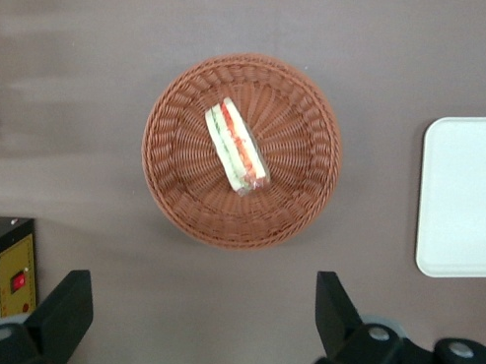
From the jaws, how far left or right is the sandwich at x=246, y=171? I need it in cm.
Close to 2.9 centimeters to the right.
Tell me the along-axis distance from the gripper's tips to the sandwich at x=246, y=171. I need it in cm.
32.8 centimeters.
